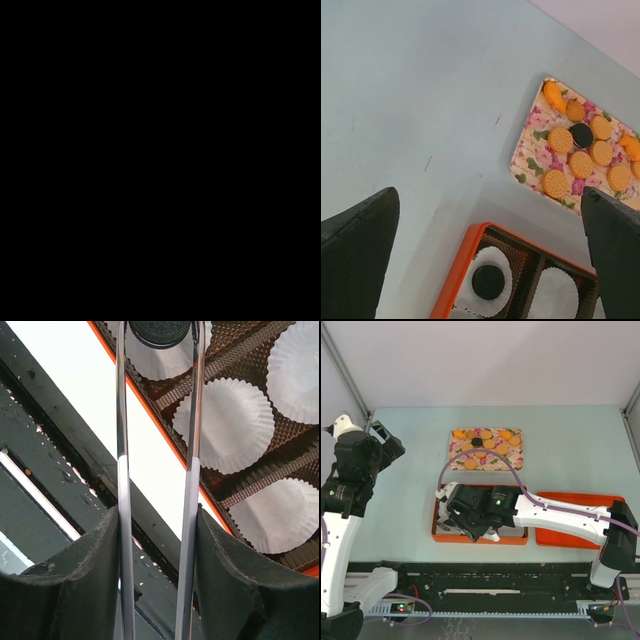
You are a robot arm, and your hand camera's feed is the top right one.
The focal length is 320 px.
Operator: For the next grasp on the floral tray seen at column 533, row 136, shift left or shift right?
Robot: right
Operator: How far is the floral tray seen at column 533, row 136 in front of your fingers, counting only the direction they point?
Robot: about 29.4 centimetres
